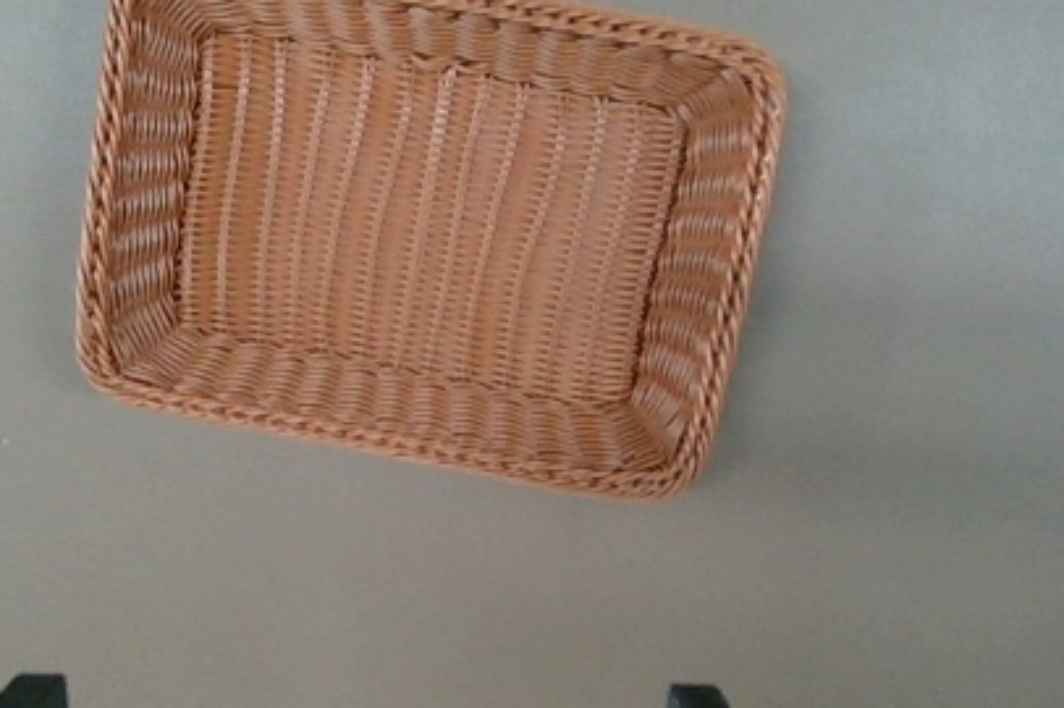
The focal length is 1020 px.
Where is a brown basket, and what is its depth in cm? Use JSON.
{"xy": [428, 218], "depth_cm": 58.0}
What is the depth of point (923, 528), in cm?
60.5
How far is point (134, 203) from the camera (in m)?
0.55
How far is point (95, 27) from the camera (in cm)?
57.1
